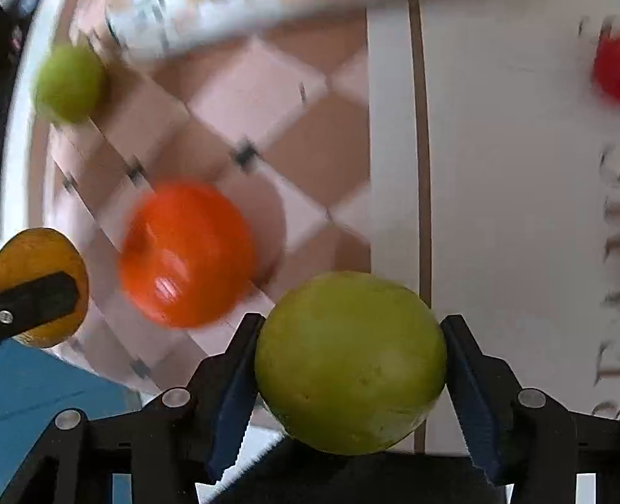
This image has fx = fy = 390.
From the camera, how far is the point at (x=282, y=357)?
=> 9.0 cm.
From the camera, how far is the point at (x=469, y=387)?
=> 8.3 cm.
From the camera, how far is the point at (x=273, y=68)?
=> 17.5 cm.
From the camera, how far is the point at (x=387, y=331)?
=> 8.2 cm.
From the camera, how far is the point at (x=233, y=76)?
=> 18.5 cm.
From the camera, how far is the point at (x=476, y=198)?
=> 14.0 cm.
